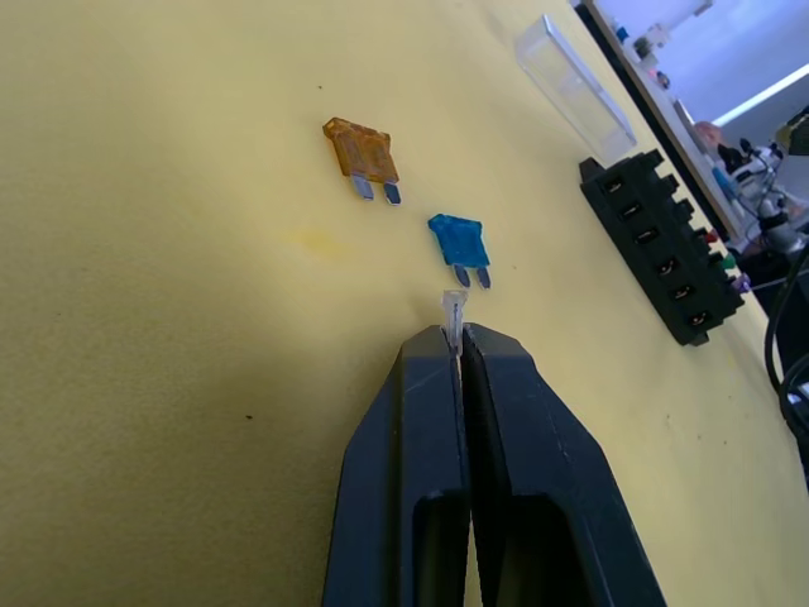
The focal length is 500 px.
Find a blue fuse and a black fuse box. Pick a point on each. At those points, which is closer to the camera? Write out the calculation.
Blue fuse: at (459, 238), depth ≈ 14.5 cm
Black fuse box: at (656, 245), depth ≈ 27.2 cm
Depths: 14.5 < 27.2
Closer: blue fuse
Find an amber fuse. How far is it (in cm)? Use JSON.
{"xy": [363, 149], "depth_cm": 13.0}
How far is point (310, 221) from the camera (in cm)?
10.9
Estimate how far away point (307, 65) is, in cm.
13.9
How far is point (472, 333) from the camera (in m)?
0.093
